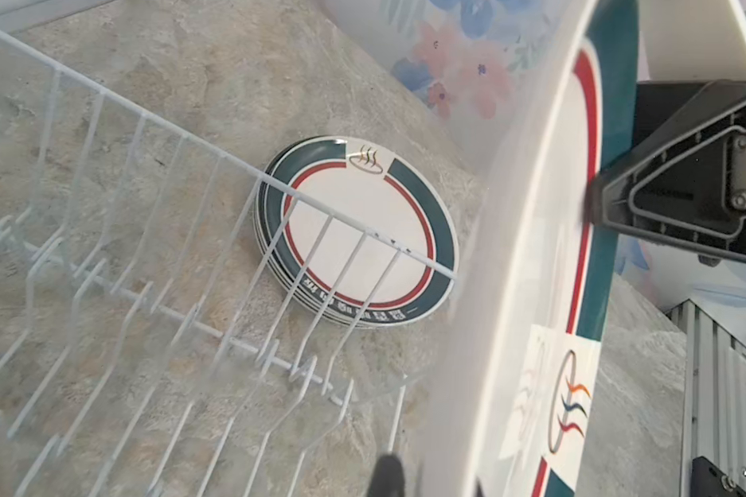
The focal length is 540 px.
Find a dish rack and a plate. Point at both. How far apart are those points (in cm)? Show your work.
Dish rack: pixel (12, 417), depth ≈ 30.2 cm
Plate: pixel (346, 172), depth ≈ 50.3 cm
Difference in the image plane ≈ 21.0 cm
Depth difference = 50.3 - 30.2 = 20.1 cm
Total distance = √(difference in the image plane² + depth difference²) = √(21.0² + 20.1²) = 29.1 cm
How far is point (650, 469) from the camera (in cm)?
50.6
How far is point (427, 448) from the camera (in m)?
0.072
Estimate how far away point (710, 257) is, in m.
0.216
